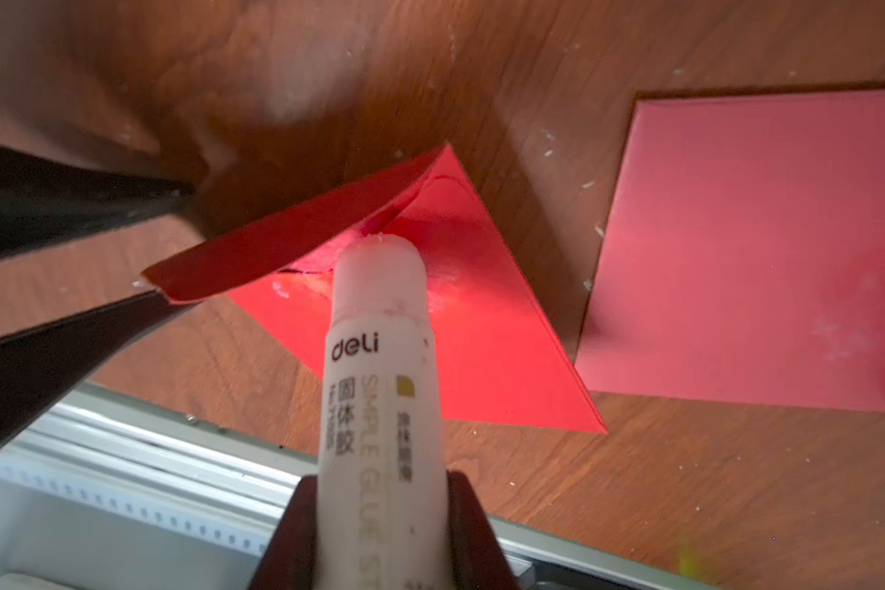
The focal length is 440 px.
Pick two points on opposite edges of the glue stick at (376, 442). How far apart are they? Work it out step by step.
Real span ≈ 2.2 cm
Edges: (319, 442), (442, 442)
Apparent span = 442 − 319 = 123 px
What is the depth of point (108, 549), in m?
0.372
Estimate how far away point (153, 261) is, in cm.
16.8
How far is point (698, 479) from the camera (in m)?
0.216
